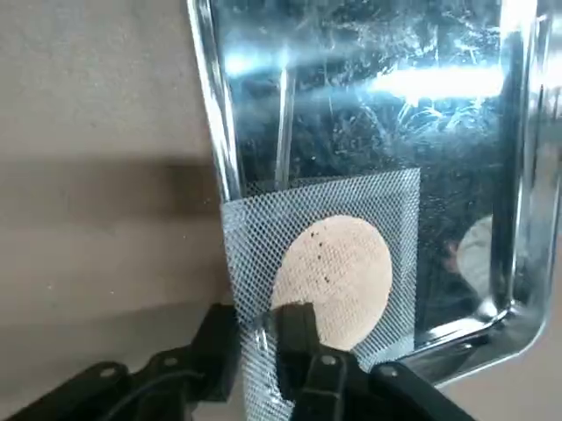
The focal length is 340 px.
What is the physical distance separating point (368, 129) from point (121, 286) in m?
0.150

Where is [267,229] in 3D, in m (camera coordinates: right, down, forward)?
(-0.007, 0.007, 0.155)

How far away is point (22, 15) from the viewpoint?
130mm

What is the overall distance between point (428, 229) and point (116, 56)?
7.51 inches

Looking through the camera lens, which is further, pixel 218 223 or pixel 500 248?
pixel 500 248

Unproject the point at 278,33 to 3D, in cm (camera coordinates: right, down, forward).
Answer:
(-0.2, -8.5, 15.9)

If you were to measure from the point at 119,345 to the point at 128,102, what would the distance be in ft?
0.389

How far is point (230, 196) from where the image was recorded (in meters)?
0.164

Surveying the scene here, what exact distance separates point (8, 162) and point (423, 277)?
22.6cm

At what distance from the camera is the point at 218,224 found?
0.171 meters

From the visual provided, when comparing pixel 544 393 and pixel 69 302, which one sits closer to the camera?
pixel 69 302

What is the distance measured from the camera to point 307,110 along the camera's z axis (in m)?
0.171

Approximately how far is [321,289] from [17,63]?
0.160 meters

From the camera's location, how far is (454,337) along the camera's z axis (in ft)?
0.781

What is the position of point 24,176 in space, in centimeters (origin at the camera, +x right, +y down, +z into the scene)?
(-10.9, -1.6, 14.2)

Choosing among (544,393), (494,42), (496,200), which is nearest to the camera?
(494,42)

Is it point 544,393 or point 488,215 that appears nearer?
point 488,215

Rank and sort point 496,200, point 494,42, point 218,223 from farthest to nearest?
1. point 496,200
2. point 494,42
3. point 218,223

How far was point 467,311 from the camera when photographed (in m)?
0.238

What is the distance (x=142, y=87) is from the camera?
14.7 cm

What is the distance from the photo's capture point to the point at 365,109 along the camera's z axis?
7.10 inches

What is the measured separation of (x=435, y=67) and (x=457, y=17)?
2.9 centimetres

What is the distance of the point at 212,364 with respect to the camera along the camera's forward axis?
0.107m
